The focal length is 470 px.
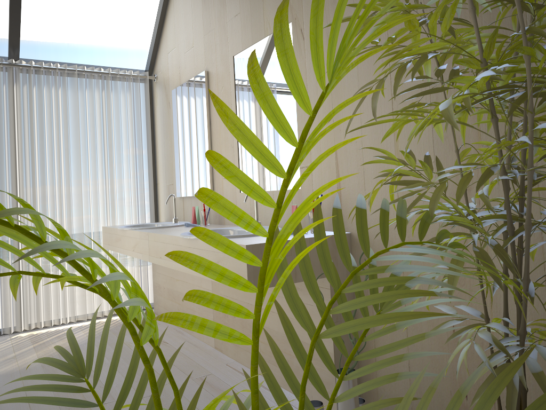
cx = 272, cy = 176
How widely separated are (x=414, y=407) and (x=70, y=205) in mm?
3000

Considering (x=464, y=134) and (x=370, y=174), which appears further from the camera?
(x=370, y=174)

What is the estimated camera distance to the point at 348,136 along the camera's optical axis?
2.08 m

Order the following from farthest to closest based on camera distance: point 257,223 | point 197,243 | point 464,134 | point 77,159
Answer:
point 77,159 > point 197,243 > point 464,134 > point 257,223

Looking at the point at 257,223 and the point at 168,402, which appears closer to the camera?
the point at 257,223

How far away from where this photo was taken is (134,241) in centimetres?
307

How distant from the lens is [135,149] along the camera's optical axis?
4.08 meters

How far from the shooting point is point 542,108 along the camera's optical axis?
943 mm

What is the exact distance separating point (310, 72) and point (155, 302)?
8.49 ft

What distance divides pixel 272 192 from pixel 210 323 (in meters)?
2.20

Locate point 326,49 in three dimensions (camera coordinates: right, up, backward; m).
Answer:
(0.25, 0.59, -2.20)

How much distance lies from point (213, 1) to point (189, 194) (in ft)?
4.58

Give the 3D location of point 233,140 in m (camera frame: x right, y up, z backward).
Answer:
(-0.25, 0.23, -3.01)

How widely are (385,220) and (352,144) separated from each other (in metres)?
1.43

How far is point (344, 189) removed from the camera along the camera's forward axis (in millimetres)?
2118

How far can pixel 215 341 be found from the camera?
3.00 metres

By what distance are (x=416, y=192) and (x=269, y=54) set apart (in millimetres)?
2010

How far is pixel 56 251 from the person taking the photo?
454mm

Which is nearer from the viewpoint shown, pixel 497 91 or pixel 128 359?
pixel 497 91

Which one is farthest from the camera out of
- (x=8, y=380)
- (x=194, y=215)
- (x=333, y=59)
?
(x=194, y=215)

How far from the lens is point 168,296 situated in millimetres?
3716

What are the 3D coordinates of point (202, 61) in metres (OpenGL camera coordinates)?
(-0.51, 0.83, -3.38)

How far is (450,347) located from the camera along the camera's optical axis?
1.66 m
